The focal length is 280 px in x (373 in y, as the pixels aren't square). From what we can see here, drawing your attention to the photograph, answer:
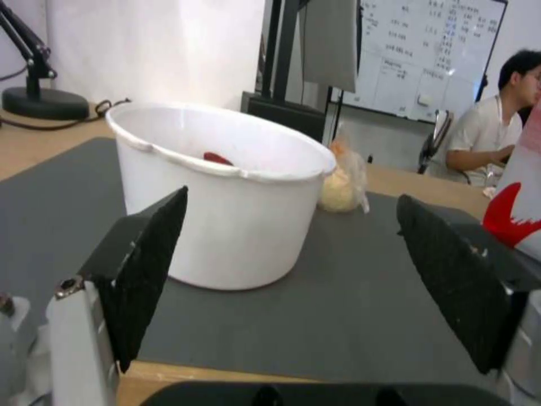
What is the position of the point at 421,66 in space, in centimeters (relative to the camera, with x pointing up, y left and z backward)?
(107.2, -157.5, -281.6)

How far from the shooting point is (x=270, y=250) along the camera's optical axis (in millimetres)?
255

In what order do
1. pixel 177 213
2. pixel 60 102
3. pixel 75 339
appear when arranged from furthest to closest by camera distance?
pixel 60 102
pixel 177 213
pixel 75 339

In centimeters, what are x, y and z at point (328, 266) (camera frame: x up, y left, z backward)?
(-5.6, -7.0, -32.7)

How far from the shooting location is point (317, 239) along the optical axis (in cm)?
37.6

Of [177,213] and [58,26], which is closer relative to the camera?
[177,213]

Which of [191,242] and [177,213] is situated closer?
[177,213]

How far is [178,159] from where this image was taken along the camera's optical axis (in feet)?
0.65

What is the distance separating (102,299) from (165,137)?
1.005 feet

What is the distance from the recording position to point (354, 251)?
0.37 metres

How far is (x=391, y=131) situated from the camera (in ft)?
10.34

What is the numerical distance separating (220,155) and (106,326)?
32.9 centimetres

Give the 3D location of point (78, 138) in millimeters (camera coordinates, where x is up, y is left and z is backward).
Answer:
(90, 354, -500)

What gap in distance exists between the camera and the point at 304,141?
1.146ft

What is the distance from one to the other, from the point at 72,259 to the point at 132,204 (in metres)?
0.07

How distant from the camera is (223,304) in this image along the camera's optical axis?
245 mm

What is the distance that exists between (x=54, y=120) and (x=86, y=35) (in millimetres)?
257

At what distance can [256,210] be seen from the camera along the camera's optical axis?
0.23 meters

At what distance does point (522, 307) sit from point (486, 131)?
231.5 cm

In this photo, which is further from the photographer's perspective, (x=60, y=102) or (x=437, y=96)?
(x=437, y=96)

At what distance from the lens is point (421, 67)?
2.83 metres

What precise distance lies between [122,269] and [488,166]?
220.1 centimetres

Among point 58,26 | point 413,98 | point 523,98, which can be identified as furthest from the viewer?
point 413,98
